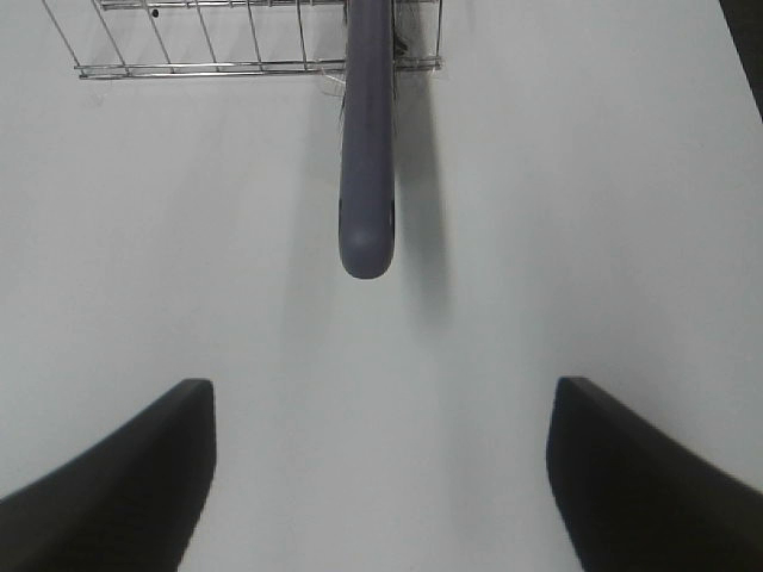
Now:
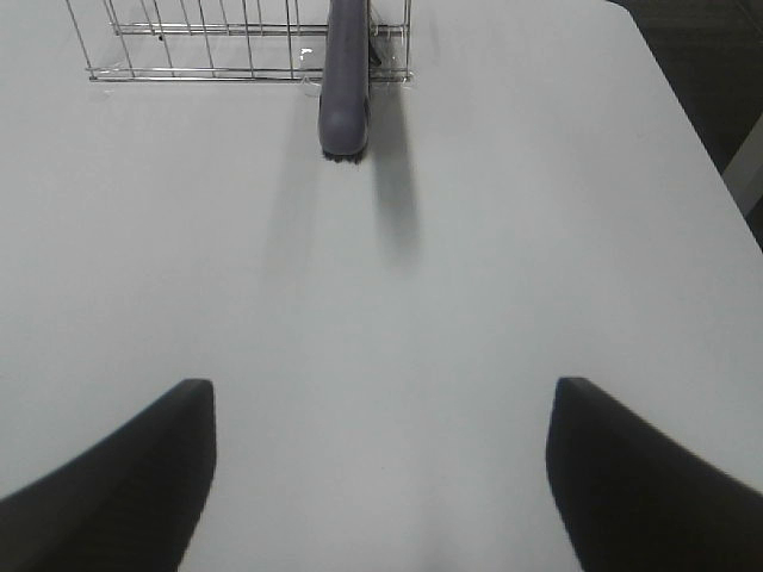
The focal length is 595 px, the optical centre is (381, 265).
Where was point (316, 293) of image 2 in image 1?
[341, 364]
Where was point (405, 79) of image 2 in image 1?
[435, 67]
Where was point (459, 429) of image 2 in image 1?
[491, 530]
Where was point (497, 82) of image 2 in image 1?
[540, 71]
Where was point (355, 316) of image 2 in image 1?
[383, 392]
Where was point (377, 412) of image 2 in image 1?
[407, 511]
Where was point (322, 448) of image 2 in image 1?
[352, 552]
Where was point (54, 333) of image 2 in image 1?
[73, 416]
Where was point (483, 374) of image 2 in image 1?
[517, 464]
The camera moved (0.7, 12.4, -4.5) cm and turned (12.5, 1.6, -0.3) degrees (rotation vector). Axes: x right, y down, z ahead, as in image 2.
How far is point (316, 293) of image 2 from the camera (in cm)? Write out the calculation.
In image 1: (341, 364)
Lens distortion: small
Without the rotation = (341, 364) rotated by (-12.5, -1.6, 0.3) degrees = (320, 505)
Shift in y = 505 - 293 = 212 px
Pixels from centre = 505 - 265 = 240 px
Depth = (focal length · move down - pixels from centre · move ahead) / shift = (595 · 12.4 - 240 · (-4.5)) / 212 = (7378 - (-1080)) / 212 = 8458 / 212 = 39.9 cm
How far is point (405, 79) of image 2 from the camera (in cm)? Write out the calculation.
In image 1: (435, 67)
Lens distortion: small
Without the rotation = (435, 67) rotated by (-12.5, -1.6, 0.3) degrees = (417, 204)
Shift in y = 204 - 79 = 125 px
Pixels from centre = 204 - 265 = -61 px
Depth = (focal length · move down - pixels from centre · move ahead) / shift = (595 · 12.4 - (-61) · (-4.5)) / 125 = (7378 - 274.5) / 125 = 7103.5 / 125 = 56.8 cm
